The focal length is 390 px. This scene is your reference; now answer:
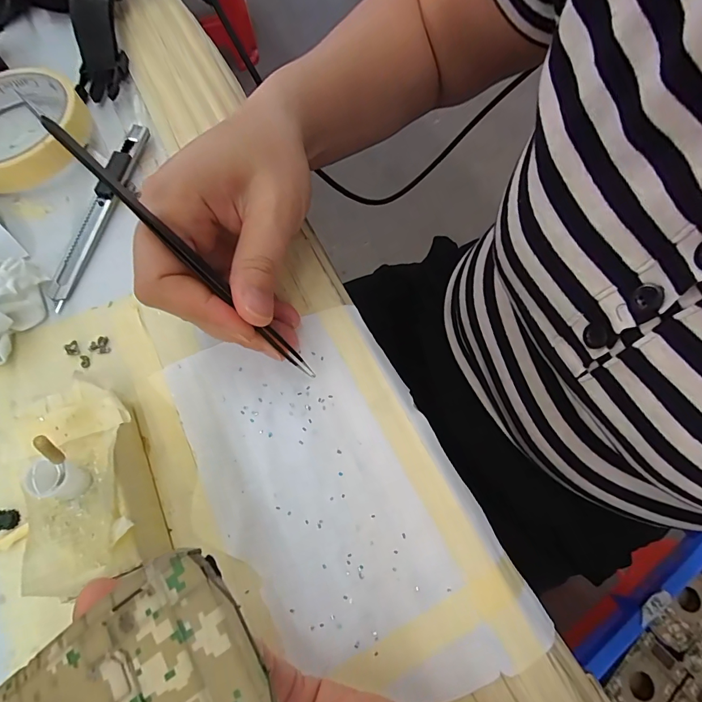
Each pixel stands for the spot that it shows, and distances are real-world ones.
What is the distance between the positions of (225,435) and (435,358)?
0.234 metres

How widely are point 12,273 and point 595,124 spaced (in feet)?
0.929

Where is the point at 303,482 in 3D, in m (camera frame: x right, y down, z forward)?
(-0.023, 0.063, 0.178)

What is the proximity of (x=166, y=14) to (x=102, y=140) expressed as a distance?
12.1cm

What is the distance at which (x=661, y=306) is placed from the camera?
6.47 inches

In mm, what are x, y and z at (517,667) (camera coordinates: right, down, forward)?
(67, 128, 146)

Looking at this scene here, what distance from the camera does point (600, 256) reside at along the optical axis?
18.1 centimetres

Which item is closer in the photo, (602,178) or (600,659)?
(602,178)

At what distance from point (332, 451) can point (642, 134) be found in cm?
18.2

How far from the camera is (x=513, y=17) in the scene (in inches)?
9.05

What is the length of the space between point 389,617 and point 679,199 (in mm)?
200

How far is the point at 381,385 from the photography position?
0.200m

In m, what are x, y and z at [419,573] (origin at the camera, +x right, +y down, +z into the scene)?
(0.030, 0.098, 0.163)

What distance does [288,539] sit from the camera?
0.550 feet

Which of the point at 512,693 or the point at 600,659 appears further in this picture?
the point at 600,659

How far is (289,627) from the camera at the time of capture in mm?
153

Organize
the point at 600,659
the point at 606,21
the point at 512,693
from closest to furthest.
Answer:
1. the point at 512,693
2. the point at 606,21
3. the point at 600,659

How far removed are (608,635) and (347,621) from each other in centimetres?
35.6

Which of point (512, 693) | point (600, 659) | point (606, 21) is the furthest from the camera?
point (600, 659)

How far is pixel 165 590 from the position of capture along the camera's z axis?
0.256 ft

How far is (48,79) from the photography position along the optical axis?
260 mm

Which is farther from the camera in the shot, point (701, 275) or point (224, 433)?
point (224, 433)

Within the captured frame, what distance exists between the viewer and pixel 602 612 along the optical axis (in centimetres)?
44.8
